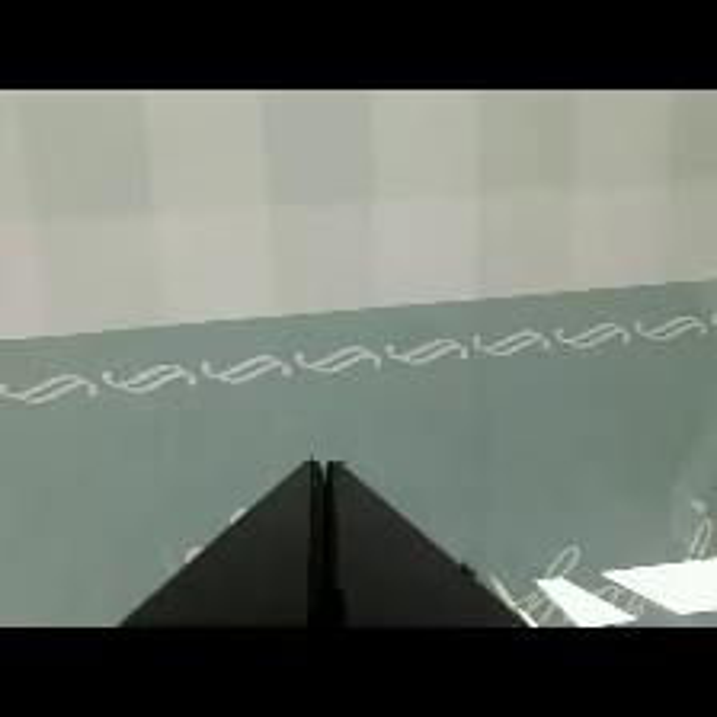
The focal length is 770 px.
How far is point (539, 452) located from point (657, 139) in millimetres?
132

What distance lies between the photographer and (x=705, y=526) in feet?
1.14

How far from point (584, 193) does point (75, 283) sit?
0.631 feet

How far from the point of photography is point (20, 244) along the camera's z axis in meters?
0.26

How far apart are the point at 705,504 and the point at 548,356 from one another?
0.11 metres

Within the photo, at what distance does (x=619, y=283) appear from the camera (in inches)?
12.20

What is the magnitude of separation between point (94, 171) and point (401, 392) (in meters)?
0.14

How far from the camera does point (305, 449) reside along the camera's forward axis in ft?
0.98

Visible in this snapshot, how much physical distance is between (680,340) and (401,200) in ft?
0.45

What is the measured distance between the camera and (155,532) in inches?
11.46

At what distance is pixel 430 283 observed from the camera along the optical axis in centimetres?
29.3

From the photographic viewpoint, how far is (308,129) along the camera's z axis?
26.9 cm

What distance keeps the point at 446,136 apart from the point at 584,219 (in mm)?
66

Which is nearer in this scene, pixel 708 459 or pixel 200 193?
pixel 200 193

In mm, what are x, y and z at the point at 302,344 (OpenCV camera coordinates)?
(-12, -10, 288)

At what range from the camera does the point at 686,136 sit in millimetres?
300

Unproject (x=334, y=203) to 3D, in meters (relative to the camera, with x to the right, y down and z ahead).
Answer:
(0.000, -0.060, 0.277)

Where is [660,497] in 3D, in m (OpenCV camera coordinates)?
(0.144, 0.056, 0.339)

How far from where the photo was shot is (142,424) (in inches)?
11.06
